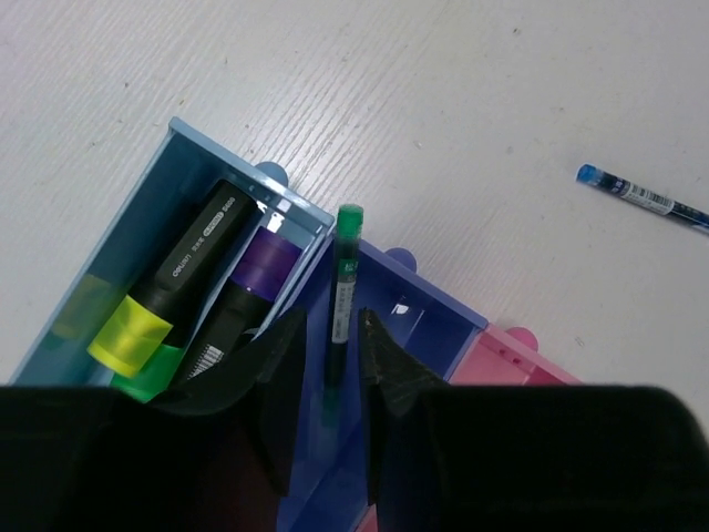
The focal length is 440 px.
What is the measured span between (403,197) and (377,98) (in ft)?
0.19

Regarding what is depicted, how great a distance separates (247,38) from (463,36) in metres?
0.12

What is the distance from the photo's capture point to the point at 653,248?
262mm

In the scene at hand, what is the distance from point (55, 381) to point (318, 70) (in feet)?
0.69

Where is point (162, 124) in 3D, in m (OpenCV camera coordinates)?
(-0.102, -0.081, 0.239)

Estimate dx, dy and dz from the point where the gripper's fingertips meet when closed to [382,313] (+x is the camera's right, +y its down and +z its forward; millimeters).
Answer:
(26, 8, 98)

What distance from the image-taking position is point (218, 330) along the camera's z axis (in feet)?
0.74

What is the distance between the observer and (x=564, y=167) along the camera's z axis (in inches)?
10.13

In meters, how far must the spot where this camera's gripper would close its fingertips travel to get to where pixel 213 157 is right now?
0.09

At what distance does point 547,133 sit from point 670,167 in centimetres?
8.1

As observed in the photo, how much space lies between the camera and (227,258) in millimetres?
238

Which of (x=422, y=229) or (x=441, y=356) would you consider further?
(x=422, y=229)

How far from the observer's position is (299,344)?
0.460 feet

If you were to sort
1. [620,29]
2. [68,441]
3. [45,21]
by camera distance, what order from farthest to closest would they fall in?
[620,29], [45,21], [68,441]

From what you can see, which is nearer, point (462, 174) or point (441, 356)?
point (441, 356)

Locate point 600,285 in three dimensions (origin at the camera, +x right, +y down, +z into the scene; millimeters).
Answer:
(154, 9, 260)

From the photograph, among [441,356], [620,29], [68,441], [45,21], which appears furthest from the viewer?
[620,29]

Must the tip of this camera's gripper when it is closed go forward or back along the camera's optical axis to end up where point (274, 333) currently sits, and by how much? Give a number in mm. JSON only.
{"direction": "back", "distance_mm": 31}

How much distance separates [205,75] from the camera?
0.24 meters

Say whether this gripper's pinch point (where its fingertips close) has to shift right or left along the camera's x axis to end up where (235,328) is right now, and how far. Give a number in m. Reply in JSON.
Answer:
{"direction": "left", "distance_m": 0.052}

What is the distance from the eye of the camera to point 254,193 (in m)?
0.22

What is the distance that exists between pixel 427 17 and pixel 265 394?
0.801 ft

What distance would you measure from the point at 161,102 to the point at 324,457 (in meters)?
0.22

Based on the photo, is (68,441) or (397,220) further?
(397,220)

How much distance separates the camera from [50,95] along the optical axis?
23.5 cm

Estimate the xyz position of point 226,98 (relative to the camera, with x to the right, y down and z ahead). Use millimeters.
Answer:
(-67, -96, 242)

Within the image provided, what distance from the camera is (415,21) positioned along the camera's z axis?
0.25m
